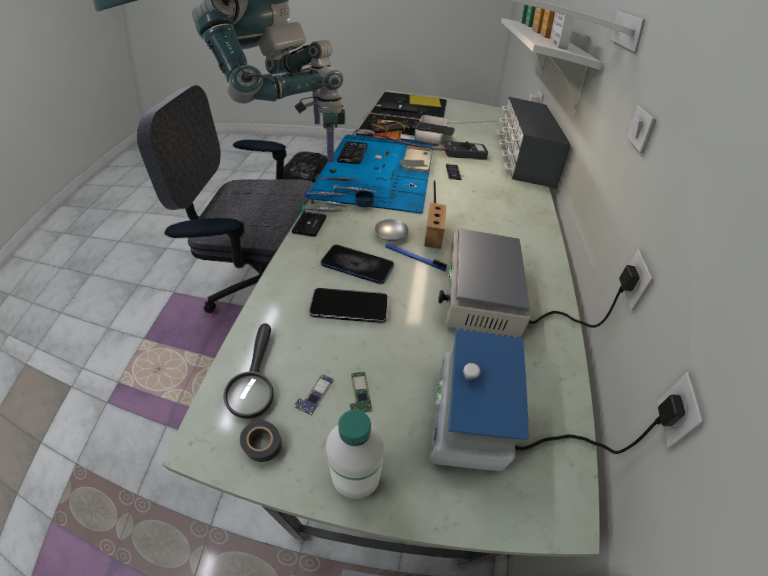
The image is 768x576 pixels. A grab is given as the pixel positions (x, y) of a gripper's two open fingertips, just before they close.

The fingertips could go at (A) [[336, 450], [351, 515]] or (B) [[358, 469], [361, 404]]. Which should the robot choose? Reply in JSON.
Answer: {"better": "B", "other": "finger_hits_object"}

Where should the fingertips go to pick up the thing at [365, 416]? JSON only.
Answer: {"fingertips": [[322, 430], [385, 428]]}

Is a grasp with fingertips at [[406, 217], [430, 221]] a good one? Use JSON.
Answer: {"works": false, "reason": "finger_hits_object"}

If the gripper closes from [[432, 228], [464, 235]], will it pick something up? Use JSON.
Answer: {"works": false, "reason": "finger_hits_object"}

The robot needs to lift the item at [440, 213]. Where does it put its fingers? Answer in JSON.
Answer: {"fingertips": [[423, 223], [447, 227]]}

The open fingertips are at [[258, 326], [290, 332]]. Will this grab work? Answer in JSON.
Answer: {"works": false, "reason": "off_balance"}

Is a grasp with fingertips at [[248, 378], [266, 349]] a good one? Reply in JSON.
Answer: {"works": false, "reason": "too_narrow"}

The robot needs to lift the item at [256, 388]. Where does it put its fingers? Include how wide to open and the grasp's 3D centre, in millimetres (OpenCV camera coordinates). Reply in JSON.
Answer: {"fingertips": [[232, 373], [267, 369]], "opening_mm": 62, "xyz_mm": [-229, 142, 631]}

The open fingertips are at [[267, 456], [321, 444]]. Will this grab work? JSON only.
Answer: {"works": false, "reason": "finger_hits_object"}

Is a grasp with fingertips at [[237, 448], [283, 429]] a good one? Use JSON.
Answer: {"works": true}

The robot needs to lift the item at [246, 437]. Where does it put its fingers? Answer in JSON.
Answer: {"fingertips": [[238, 454], [285, 430]]}

